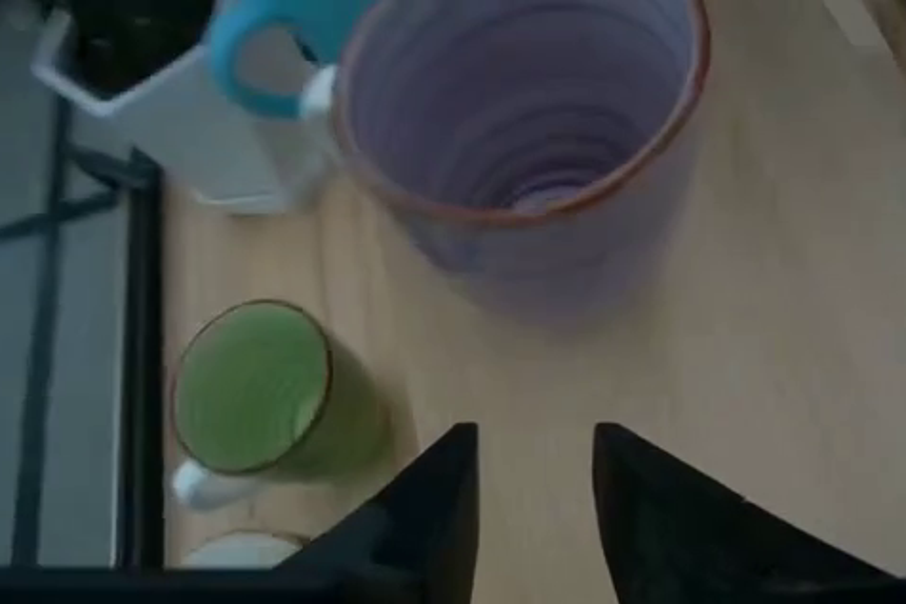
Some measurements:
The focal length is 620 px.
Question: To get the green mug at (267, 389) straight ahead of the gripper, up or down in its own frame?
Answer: down

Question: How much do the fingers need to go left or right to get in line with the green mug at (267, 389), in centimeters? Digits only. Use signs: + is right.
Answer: -11.7

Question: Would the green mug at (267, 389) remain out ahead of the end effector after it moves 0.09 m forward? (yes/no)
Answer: Yes.

